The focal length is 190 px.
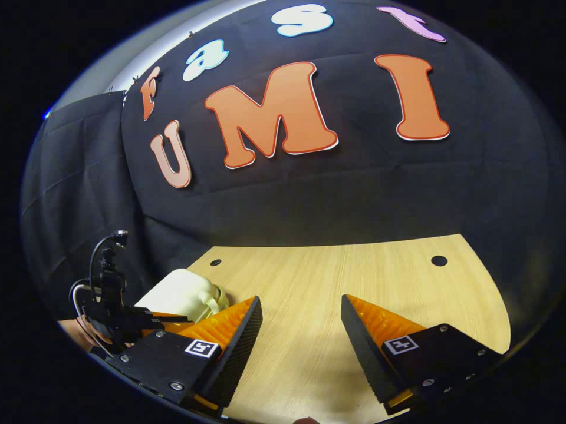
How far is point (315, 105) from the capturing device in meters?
0.391

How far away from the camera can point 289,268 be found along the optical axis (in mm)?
607

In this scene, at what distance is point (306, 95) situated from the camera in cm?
38.3

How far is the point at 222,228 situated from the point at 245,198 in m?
0.225

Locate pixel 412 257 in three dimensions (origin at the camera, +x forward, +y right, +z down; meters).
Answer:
(0.464, 0.395, 0.158)

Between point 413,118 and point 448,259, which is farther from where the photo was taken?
point 448,259

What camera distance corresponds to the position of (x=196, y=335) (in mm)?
80

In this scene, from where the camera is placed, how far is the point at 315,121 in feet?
1.366

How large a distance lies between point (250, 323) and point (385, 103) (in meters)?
0.514

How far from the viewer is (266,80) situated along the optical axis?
0.393m

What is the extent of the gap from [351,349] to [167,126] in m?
1.000

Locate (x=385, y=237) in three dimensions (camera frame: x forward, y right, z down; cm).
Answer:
(55.0, 33.8, 9.5)

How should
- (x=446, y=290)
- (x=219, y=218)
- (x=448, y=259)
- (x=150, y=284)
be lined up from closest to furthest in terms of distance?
(x=446, y=290) < (x=448, y=259) < (x=219, y=218) < (x=150, y=284)

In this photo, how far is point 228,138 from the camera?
1.725ft

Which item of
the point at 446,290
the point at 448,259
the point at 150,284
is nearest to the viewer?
the point at 446,290

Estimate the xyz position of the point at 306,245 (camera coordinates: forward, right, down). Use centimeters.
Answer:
(68.1, 8.5, 14.2)

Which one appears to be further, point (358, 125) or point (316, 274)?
point (316, 274)

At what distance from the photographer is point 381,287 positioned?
41.0cm

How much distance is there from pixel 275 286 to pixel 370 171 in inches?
18.42

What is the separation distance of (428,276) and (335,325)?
295 mm

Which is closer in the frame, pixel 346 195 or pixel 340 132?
pixel 340 132

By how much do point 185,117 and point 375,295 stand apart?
2.897 feet

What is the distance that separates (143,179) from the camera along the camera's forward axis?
0.793 m
